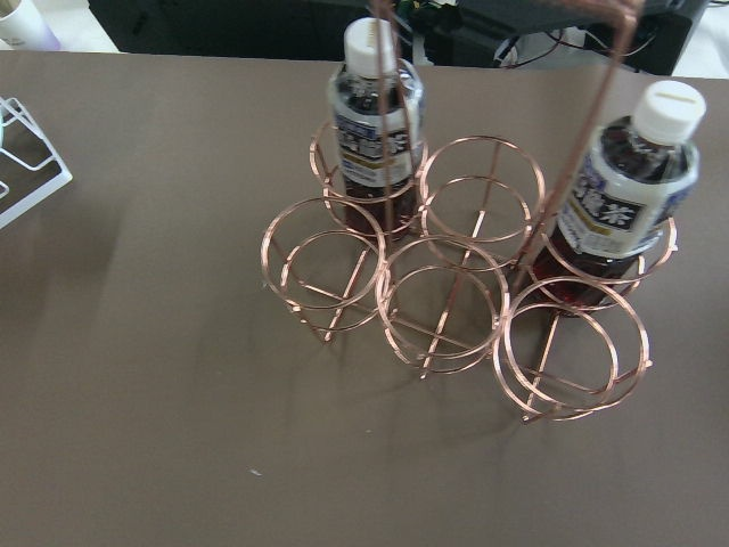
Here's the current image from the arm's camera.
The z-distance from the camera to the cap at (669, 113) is 27 centimeters.
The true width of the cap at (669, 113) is 3 centimeters.
